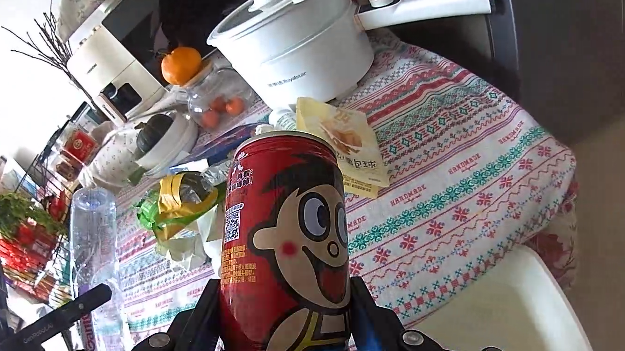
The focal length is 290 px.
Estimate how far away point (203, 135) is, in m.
0.595
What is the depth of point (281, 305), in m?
0.089
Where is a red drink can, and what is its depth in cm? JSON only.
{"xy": [285, 258], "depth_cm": 9.3}
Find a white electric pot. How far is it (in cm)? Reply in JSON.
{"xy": [298, 40], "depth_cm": 32.7}
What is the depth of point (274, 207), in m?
0.099
